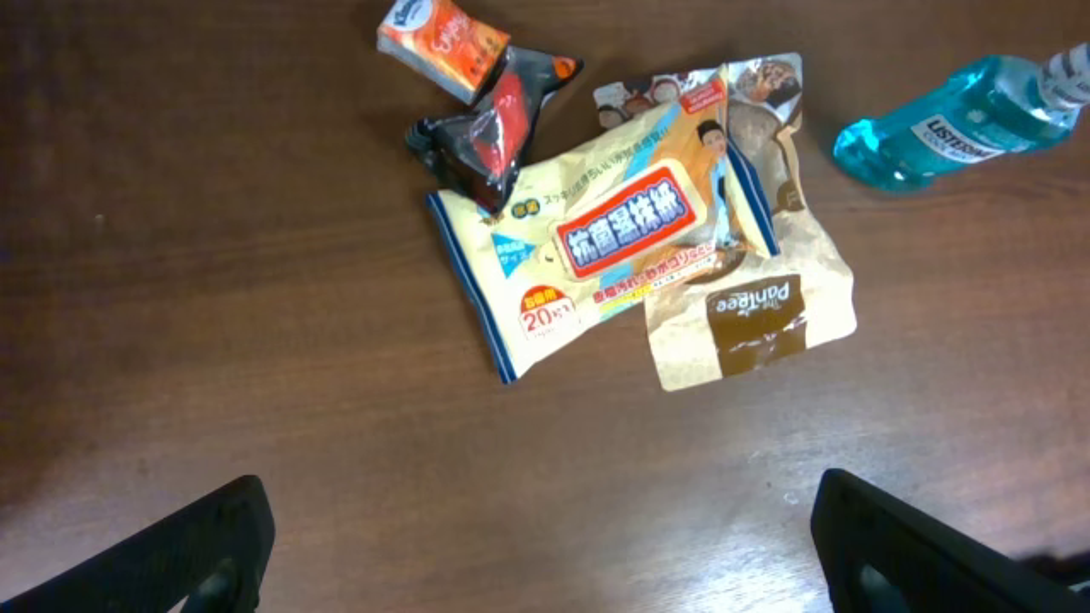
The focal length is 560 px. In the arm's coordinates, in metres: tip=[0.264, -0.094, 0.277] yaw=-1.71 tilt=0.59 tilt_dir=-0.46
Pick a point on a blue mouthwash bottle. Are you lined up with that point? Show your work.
Blue mouthwash bottle: pixel (1005, 108)
Where the gripper would land: (457, 397)
Error right in the picture ≈ 0.316 m
Error up in the picture ≈ 0.180 m
Picture right, in the arm's axes = (cos(yaw), sin(yaw)) = (cos(-1.71), sin(-1.71)) = (-0.139, -0.990)
Picture up, in the arm's axes = (-sin(yaw), cos(yaw)) = (0.990, -0.139)
Move = error right · picture right + error up · picture up = 0.316 · (-0.139, -0.990) + 0.180 · (0.990, -0.139) = (0.134, -0.338) m
New position = tip + move = (0.264, -0.094) + (0.134, -0.338) = (0.398, -0.432) m
Length of the move = √(0.134² + (-0.338)²) = 0.364 m
Lined up (within 0.02 m)? 0.364 ≥ 0.02, so no
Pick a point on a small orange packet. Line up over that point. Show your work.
Small orange packet: pixel (440, 41)
Where the gripper would land: (457, 397)
Error right in the picture ≈ -0.018 m
Error up in the picture ≈ 0.232 m
Picture right, in the arm's axes = (cos(yaw), sin(yaw)) = (cos(-1.71), sin(-1.71)) = (-0.139, -0.990)
Picture up, in the arm's axes = (-sin(yaw), cos(yaw)) = (0.990, -0.139)
Move = error right · picture right + error up · picture up = -0.018 · (-0.139, -0.990) + 0.232 · (0.990, -0.139) = (0.232, -0.014) m
New position = tip + move = (0.264, -0.094) + (0.232, -0.014) = (0.496, -0.108) m
Length of the move = √(0.232² + (-0.014)²) = 0.232 m
Lined up already (within 0.02 m)? 0.232 ≥ 0.02, so no
